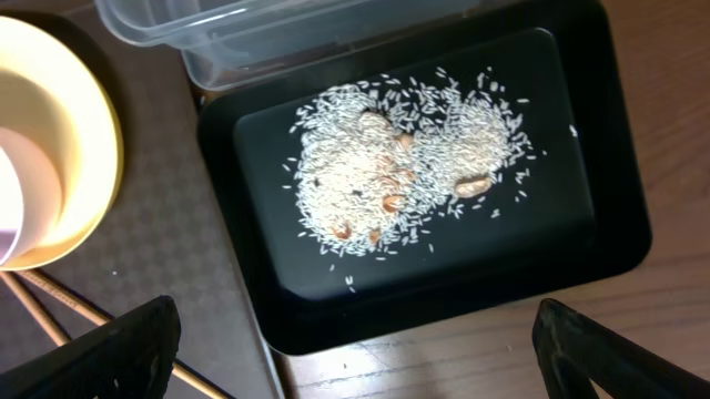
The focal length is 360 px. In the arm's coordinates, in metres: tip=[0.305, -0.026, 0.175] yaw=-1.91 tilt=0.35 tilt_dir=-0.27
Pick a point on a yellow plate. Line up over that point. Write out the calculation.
Yellow plate: pixel (56, 104)
Going straight down, the gripper lands at: (359, 225)
Error right in the image ~ -0.235 m
Error up in the image ~ 0.091 m
Image right, in the arm's axes = (cos(yaw), sin(yaw)) = (cos(-1.91), sin(-1.91)) = (-0.333, -0.943)
Image up, in the arm's axes = (-sin(yaw), cos(yaw)) = (0.943, -0.333)
Move = error right * image right + error up * image up = -0.235 * (-0.333, -0.943) + 0.091 * (0.943, -0.333) = (0.164, 0.191) m
New position = tip + move = (0.305, -0.026) + (0.164, 0.191) = (0.469, 0.165) m
Distance to move = sqrt(0.164**2 + 0.191**2) = 0.252 m
Lined up before moving (within 0.02 m)? 0.252 >= 0.02, so no
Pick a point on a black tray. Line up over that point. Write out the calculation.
Black tray: pixel (568, 238)
Going straight down, the gripper lands at: (359, 225)
Error right in the image ~ 0.161 m
Error up in the image ~ -0.010 m
Image right, in the arm's axes = (cos(yaw), sin(yaw)) = (cos(-1.91), sin(-1.91)) = (-0.333, -0.943)
Image up, in the arm's axes = (-sin(yaw), cos(yaw)) = (0.943, -0.333)
Move = error right * image right + error up * image up = 0.161 * (-0.333, -0.943) + (-0.010) * (0.943, -0.333) = (-0.063, -0.148) m
New position = tip + move = (0.305, -0.026) + (-0.063, -0.148) = (0.242, -0.174) m
Distance to move = sqrt((-0.063)**2 + (-0.148)**2) = 0.161 m
Lined up before moving (within 0.02 m)? 0.161 >= 0.02, so no
